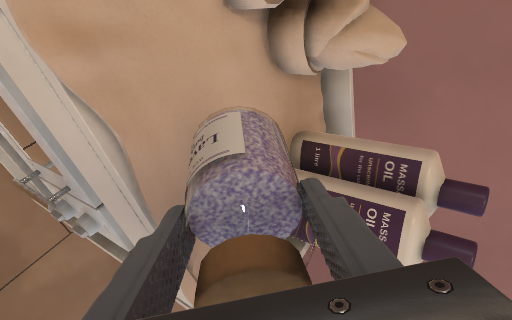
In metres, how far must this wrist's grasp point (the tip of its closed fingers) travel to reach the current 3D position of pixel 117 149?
0.146

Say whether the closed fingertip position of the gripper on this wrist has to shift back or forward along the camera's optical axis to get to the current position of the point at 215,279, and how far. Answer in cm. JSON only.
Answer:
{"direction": "back", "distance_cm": 6.6}

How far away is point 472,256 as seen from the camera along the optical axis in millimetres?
335

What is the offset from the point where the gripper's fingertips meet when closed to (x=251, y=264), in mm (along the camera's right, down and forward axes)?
(4, 9, -68)

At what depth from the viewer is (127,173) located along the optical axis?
0.278 metres

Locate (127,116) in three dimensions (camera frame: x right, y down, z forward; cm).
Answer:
(-10.9, -3.7, 26.0)

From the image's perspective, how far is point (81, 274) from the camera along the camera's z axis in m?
1.033

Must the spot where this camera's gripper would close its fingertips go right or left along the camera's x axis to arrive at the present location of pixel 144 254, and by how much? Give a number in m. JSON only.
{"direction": "left", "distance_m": 0.040}

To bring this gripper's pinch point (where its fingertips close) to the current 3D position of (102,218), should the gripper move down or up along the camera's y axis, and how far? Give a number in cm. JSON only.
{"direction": "down", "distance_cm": 6.5}

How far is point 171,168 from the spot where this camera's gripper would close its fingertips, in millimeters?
153

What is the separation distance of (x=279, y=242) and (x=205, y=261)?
3.3 centimetres

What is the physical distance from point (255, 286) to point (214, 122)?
0.108 meters

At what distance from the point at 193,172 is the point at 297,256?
0.240 feet

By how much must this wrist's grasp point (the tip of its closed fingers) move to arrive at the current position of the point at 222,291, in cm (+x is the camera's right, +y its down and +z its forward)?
(-0.8, 2.1, -6.3)

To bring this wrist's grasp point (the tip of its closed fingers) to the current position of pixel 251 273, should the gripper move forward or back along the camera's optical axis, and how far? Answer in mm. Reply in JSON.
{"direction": "back", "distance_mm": 68}

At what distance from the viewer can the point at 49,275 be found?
0.951 m

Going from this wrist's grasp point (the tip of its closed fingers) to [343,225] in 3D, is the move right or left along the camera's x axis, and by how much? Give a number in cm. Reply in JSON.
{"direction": "right", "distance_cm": 3.8}

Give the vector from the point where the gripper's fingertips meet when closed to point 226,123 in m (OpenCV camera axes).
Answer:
(-0.013, -0.052, 0.005)

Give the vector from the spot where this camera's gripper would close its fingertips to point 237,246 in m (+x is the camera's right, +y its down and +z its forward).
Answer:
(-0.002, 0.005, -0.058)

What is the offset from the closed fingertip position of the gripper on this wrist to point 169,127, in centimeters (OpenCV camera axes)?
(-7.9, -6.2, 11.6)
